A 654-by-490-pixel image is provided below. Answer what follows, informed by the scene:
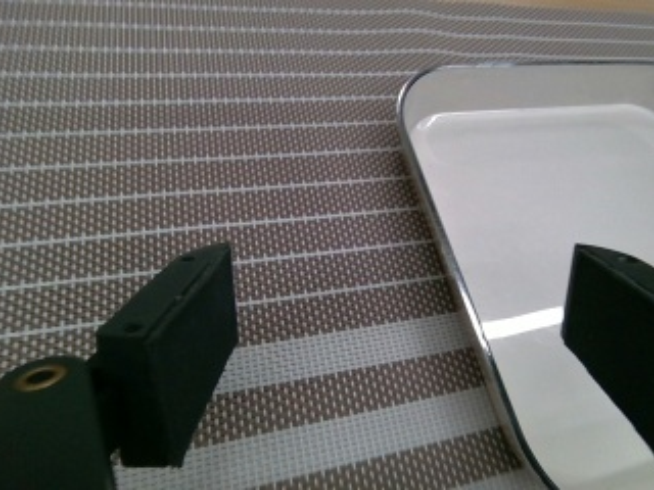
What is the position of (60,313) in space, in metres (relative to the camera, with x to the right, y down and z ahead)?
(-0.069, 0.018, 0.120)

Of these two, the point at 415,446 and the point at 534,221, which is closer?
the point at 415,446

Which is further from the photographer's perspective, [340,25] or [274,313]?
[340,25]

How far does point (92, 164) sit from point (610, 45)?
0.806ft

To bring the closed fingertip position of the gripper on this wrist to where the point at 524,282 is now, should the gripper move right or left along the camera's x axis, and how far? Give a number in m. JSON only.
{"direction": "right", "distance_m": 0.048}

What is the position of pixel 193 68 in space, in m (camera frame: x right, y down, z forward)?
(-0.049, -0.065, 0.168)

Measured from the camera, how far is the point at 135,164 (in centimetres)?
14.5

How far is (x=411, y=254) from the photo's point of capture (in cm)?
14.3

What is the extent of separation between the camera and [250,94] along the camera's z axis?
0.166m

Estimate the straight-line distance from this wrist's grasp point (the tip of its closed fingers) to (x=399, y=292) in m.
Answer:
0.025

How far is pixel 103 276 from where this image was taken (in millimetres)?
126

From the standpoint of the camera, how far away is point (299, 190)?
14.9 centimetres

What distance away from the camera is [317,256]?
0.454 ft

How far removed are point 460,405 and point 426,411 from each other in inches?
0.42

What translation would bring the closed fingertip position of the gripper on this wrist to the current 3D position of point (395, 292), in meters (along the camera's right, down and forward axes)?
(0.003, 0.007, 0.024)

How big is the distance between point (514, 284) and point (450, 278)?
0.031 meters

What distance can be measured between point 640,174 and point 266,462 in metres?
0.182

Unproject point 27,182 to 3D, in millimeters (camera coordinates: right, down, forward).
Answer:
(-87, -18, 137)

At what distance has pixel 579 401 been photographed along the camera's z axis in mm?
127

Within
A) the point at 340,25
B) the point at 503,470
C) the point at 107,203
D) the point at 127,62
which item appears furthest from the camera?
the point at 340,25

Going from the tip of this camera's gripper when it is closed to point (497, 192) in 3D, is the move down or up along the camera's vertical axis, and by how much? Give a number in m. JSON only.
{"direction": "up", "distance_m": 0.027}

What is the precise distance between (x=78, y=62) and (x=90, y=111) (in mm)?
24

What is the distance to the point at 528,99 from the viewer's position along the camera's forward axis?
0.179 m

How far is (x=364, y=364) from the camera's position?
0.408 feet

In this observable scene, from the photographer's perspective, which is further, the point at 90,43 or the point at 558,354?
the point at 90,43

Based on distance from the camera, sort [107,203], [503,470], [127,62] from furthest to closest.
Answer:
[127,62], [107,203], [503,470]

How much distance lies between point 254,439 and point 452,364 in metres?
0.059
